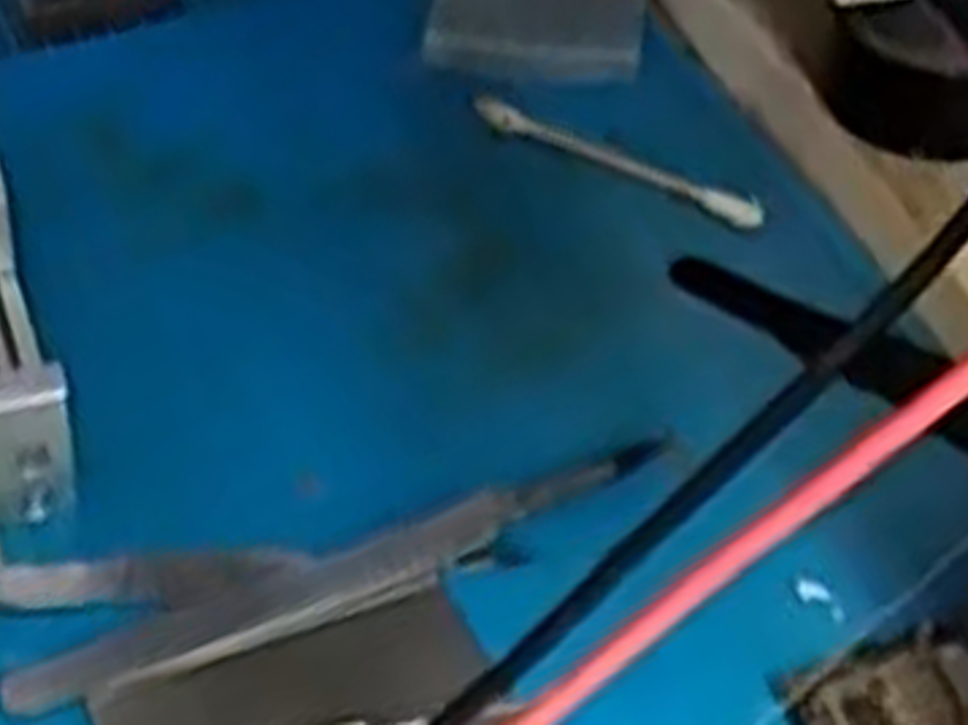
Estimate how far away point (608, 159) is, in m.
0.459
